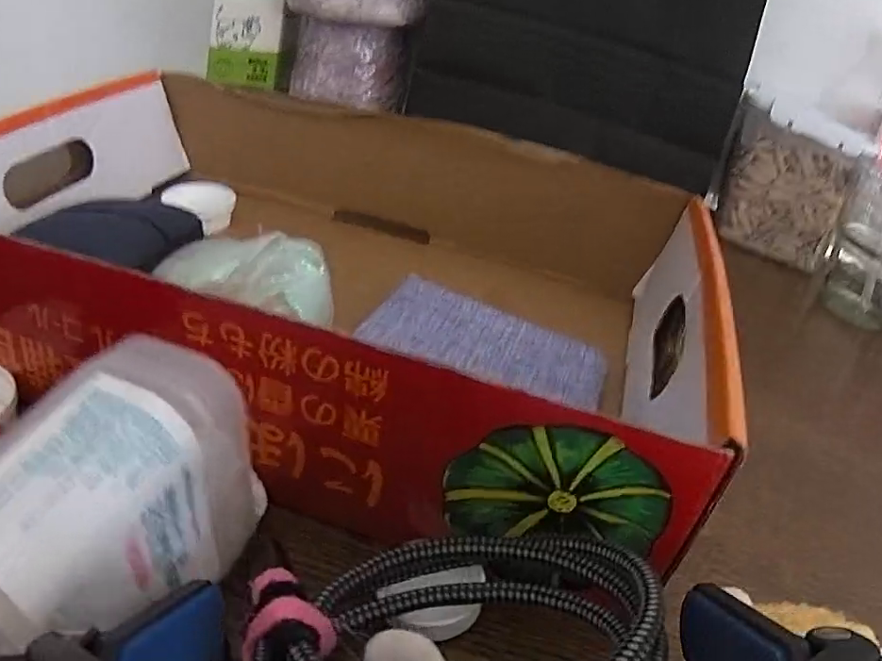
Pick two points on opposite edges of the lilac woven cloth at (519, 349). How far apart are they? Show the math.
Real size ≈ 10.2 cm
Edges: (380, 306), (605, 376)
Apparent size = √((605 - 380)² + (376 - 306)²) = 236 px
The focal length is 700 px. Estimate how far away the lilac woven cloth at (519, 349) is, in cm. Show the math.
Depth = focal length × real size / apparent size = 700 × 10.2 / 236 = 30.3 cm
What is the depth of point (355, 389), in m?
0.176
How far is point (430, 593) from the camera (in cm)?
15.3
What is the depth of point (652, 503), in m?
0.173
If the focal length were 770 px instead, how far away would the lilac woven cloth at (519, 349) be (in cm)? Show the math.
Depth = focal length × real size / apparent size = 770 × 10.2 / 236 = 33.3 cm
